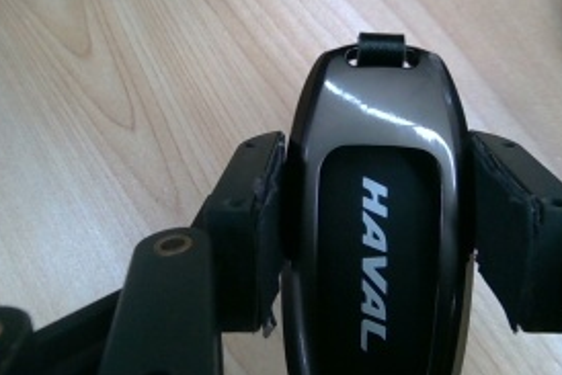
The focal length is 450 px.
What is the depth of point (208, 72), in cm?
18.5
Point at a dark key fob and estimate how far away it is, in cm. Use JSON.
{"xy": [376, 279], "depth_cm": 8.4}
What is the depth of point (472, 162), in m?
0.091
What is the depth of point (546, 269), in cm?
7.0
